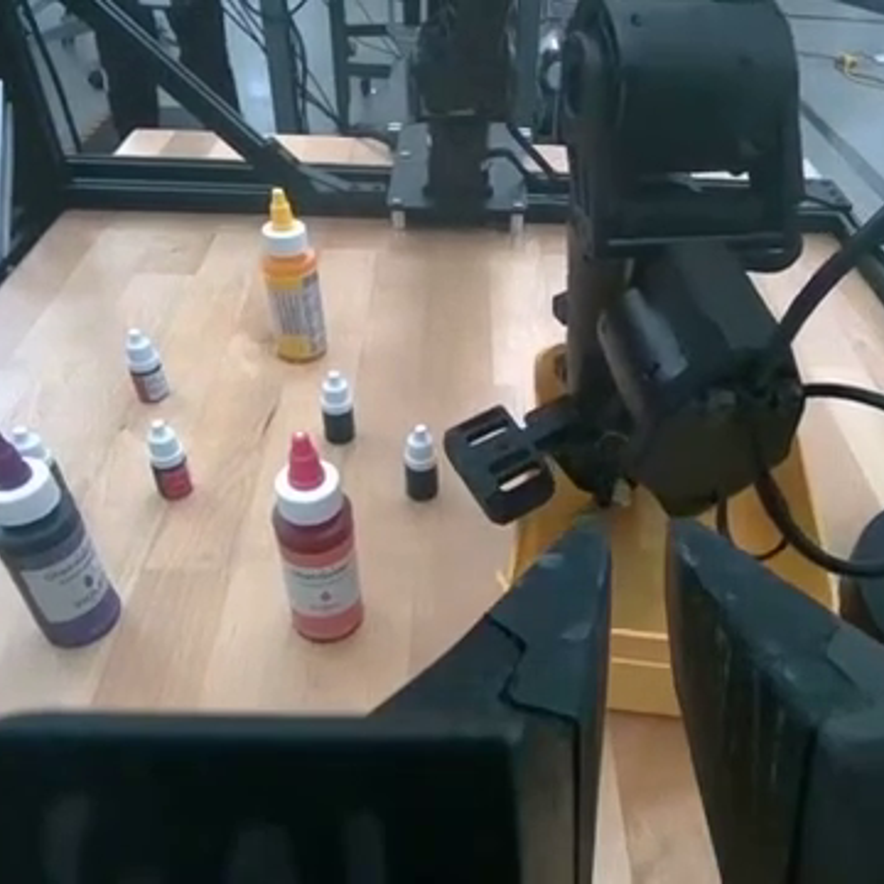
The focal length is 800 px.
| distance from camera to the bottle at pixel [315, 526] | 0.336 metres |
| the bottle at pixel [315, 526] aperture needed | 0.032 metres |
